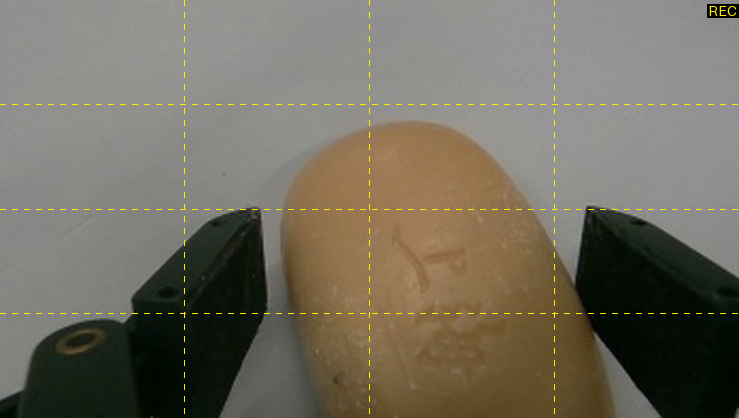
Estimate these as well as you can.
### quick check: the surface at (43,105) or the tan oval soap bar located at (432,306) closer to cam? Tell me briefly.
Going with the tan oval soap bar located at (432,306).

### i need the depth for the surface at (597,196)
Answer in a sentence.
Its depth is about 12.6 cm.

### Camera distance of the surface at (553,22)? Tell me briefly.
Maybe 15.0 cm.

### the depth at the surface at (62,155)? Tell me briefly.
13.1 cm.

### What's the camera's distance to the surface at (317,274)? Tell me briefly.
Roughly 9.5 cm.

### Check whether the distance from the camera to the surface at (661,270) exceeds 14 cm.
No

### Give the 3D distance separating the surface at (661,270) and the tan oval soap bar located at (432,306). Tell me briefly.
Around 3.8 cm.

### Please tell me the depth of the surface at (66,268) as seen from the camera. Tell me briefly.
Somewhere near 11.8 cm.

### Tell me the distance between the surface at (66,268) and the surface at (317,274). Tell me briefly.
Best guess: 7.1 cm.

